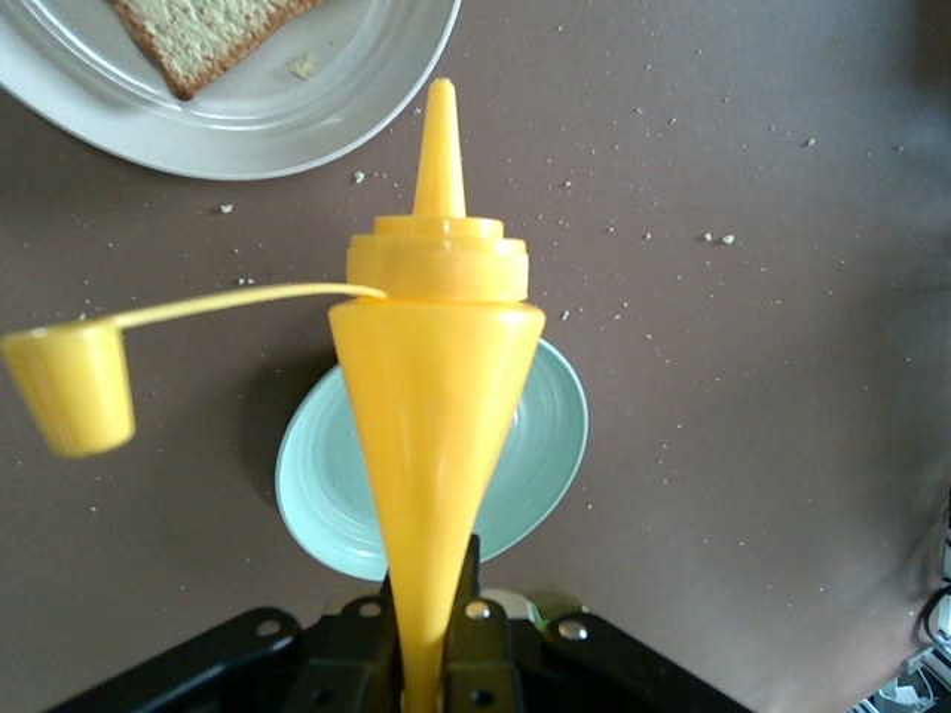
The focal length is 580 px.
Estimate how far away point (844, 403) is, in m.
0.517
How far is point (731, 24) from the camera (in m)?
0.311
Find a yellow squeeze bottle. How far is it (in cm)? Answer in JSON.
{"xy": [437, 355], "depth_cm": 10.3}
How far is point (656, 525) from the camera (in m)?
0.506
